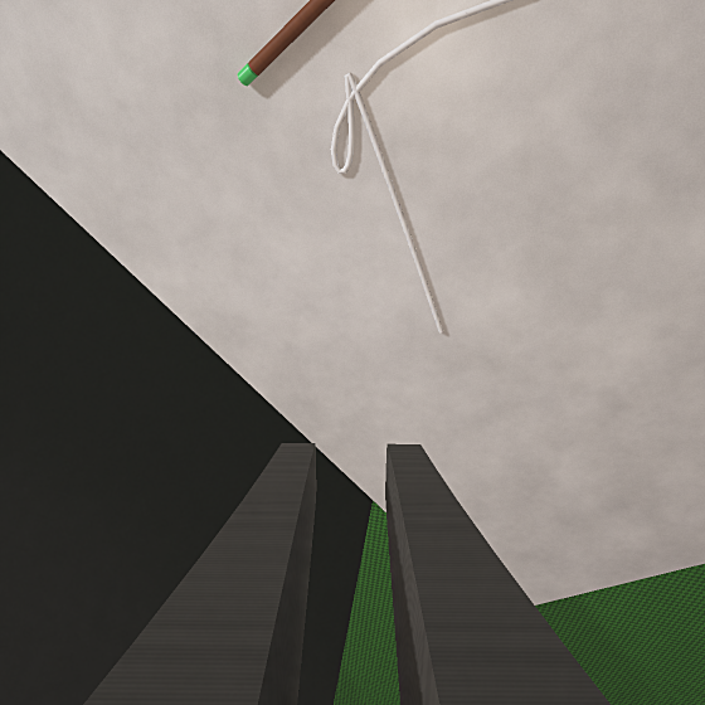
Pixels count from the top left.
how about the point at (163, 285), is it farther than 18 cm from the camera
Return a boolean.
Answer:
true
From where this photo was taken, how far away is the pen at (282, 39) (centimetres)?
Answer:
30.6 cm
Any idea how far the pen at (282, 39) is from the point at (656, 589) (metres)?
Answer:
1.993 m
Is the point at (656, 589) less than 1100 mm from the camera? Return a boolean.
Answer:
false
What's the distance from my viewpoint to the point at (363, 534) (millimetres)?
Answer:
915 mm
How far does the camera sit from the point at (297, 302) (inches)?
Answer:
16.5 in
